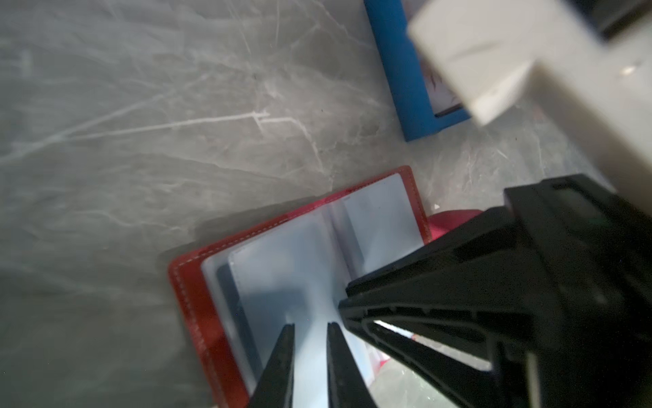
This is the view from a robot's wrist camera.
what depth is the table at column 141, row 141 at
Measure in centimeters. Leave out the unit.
10

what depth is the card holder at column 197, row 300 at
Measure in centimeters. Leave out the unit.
10

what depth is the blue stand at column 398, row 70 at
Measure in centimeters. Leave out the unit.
17

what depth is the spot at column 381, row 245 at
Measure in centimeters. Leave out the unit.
15

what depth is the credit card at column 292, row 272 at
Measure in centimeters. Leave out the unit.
12

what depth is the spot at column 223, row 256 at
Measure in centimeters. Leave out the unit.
10

